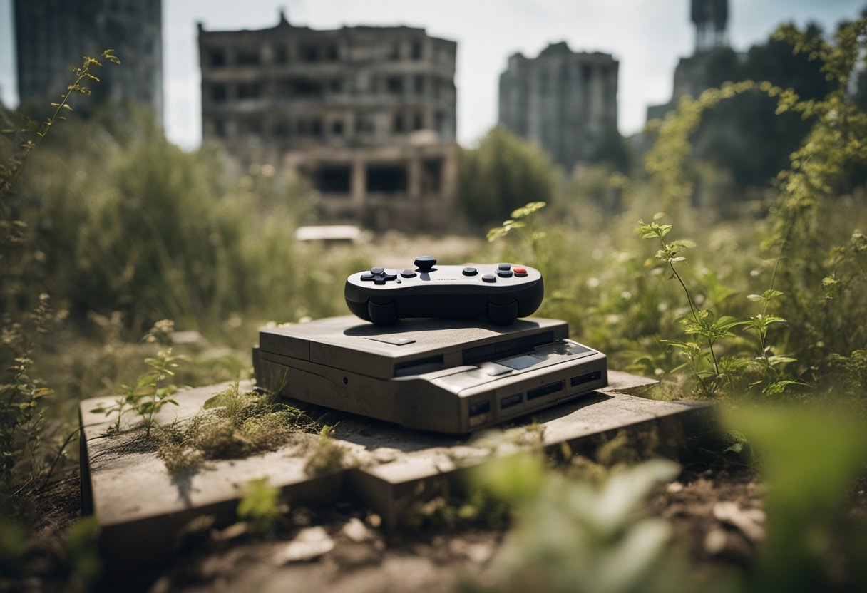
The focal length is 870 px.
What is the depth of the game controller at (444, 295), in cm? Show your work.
Endpoints: (344, 291), (544, 291)
Physical size ≈ 15.1 cm
Apparent size = 544 − 344 = 200 px
Distance = focal length × physical size ÷ apparent size = 870 × 15.1 ÷ 200 = 65.7 cm
